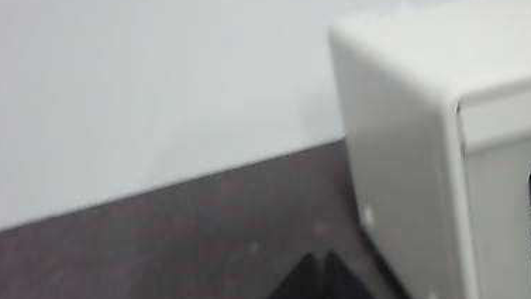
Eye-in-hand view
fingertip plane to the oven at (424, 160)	19.4 centimeters.
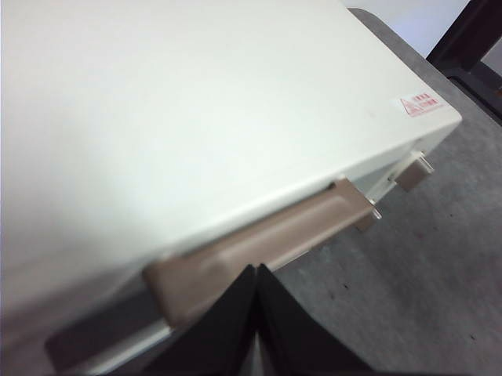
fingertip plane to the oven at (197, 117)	8.8 centimeters.
